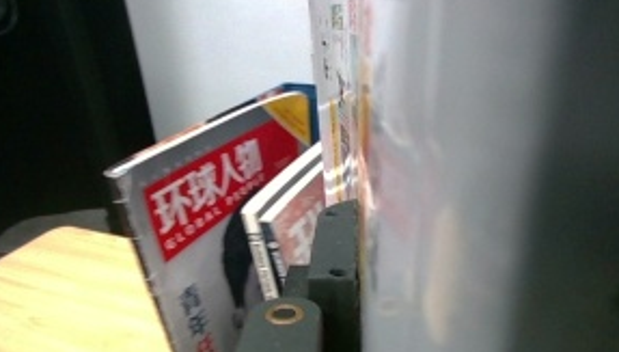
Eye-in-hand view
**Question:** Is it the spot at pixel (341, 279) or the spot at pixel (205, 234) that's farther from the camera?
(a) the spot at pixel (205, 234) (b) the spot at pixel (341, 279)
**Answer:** a

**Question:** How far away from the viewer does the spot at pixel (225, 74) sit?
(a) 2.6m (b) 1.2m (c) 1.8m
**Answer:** c

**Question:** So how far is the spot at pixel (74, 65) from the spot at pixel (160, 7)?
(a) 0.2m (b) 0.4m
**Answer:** b

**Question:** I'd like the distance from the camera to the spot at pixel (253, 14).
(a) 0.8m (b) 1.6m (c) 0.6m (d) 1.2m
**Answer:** b

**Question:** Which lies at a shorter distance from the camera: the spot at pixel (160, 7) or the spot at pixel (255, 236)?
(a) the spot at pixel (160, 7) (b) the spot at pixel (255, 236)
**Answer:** b

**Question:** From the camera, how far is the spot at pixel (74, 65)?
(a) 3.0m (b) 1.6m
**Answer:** b

